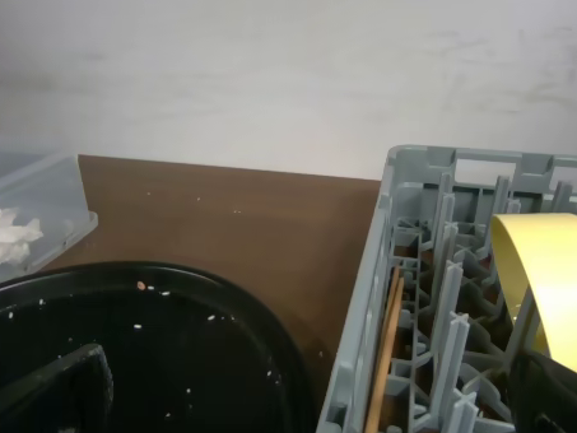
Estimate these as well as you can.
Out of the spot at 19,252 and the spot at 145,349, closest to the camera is the spot at 145,349.
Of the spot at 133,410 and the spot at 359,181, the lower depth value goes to the spot at 133,410.
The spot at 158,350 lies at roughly 335 millimeters from the camera.
